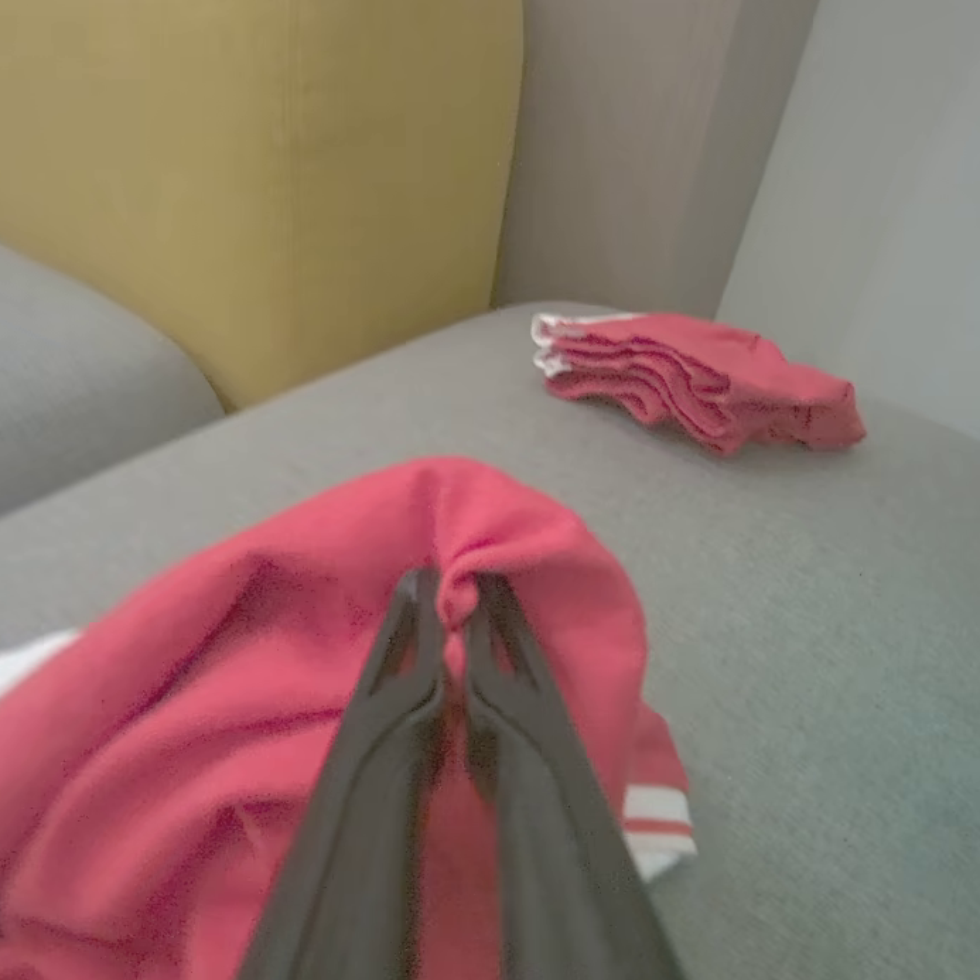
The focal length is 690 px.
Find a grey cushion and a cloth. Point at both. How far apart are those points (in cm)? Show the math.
Grey cushion: pixel (907, 669), depth ≈ 29.3 cm
Cloth: pixel (693, 372), depth ≈ 36.9 cm
Difference across the image ≈ 15.9 cm
Depth difference = 36.9 - 29.3 = 7.6 cm
Straight-line distance = √(difference across the image² + depth difference²) = √(15.9² + 7.6²) = 17.6 cm
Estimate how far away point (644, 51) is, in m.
0.596
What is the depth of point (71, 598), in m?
0.290
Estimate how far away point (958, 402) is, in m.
0.797
